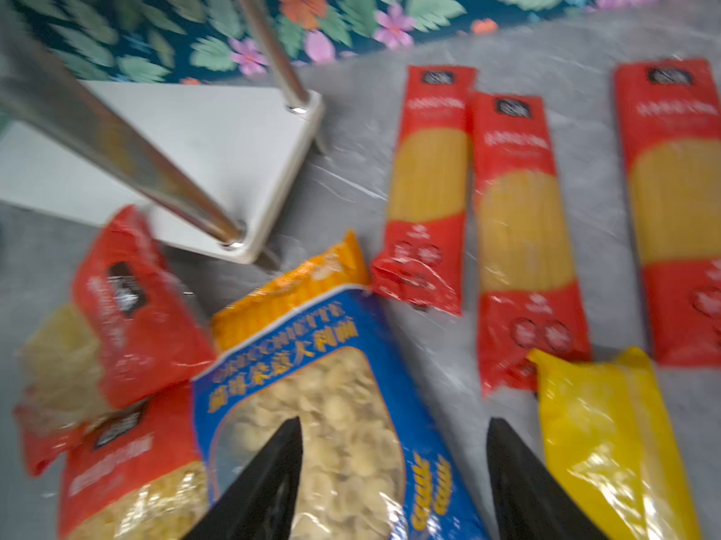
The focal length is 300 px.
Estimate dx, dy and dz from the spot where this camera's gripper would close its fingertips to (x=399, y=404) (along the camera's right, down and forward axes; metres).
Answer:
(0.021, 0.047, 0.132)

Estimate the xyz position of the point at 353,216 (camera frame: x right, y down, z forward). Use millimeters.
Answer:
(-6, -57, 344)

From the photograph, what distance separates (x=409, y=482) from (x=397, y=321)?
0.118 m

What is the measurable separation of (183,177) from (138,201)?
0.161m

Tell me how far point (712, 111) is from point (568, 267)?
0.200 meters

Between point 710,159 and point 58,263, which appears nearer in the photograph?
point 710,159

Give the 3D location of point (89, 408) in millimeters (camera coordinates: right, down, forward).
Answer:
(-225, 108, 284)

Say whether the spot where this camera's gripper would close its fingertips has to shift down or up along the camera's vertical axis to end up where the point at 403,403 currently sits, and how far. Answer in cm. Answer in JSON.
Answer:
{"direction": "down", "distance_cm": 4.6}

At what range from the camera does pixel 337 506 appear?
0.212 metres

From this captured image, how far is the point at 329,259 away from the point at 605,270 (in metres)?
0.246

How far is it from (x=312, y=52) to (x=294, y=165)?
0.284 metres

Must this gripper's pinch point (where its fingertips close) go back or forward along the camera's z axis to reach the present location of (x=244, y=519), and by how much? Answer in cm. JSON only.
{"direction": "back", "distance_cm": 3.2}

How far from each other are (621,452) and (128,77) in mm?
828

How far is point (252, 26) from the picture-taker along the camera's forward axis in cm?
26.6

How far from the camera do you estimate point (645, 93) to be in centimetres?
26.2

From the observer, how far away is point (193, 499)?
0.777ft

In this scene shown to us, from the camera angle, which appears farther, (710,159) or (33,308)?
(33,308)

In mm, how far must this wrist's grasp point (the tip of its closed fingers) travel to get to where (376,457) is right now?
145

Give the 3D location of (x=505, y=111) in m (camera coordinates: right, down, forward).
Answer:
(0.149, -0.152, 0.291)

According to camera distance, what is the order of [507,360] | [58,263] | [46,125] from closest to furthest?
1. [46,125]
2. [507,360]
3. [58,263]

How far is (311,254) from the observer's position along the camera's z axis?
34.2 cm

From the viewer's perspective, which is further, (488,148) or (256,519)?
(488,148)

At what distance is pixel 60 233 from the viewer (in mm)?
482

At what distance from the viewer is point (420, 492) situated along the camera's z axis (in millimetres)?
208

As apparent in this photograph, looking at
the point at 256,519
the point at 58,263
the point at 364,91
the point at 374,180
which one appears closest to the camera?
the point at 256,519

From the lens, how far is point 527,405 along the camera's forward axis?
0.232 meters

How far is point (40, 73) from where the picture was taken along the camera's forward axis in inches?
6.43
